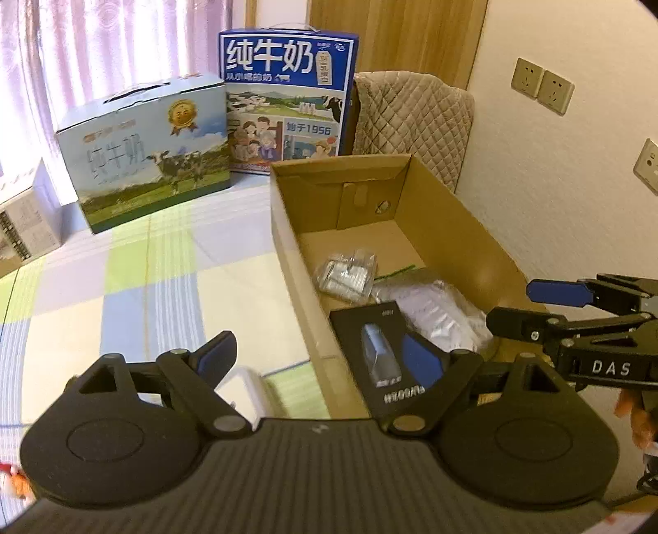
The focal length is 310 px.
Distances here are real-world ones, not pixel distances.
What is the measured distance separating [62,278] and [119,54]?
3.586 ft

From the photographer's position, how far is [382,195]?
455 mm

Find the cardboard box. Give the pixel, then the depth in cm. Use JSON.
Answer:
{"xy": [473, 230], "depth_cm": 32.9}

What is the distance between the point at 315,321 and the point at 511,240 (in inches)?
28.92

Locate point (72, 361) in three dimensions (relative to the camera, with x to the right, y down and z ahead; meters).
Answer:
(-0.313, 0.126, 0.276)

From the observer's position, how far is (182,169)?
0.45 metres

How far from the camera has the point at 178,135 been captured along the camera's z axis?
404 mm

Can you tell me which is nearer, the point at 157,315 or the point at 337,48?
the point at 157,315

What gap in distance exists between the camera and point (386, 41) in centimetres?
52.6

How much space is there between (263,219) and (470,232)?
12.14 inches

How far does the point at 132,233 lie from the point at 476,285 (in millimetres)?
512

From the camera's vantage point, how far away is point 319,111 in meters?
0.46

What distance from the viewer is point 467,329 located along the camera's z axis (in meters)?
0.30

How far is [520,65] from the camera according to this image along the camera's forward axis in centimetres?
52.1

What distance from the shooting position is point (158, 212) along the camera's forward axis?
471 millimetres

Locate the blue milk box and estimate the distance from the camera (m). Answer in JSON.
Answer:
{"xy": [288, 103], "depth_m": 0.456}

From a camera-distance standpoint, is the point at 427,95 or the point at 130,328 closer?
the point at 130,328

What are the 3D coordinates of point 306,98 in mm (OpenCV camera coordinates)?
(-23, -264, 447)

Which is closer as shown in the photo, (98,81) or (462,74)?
(462,74)

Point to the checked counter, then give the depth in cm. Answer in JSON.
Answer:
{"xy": [136, 279], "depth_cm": 37.4}
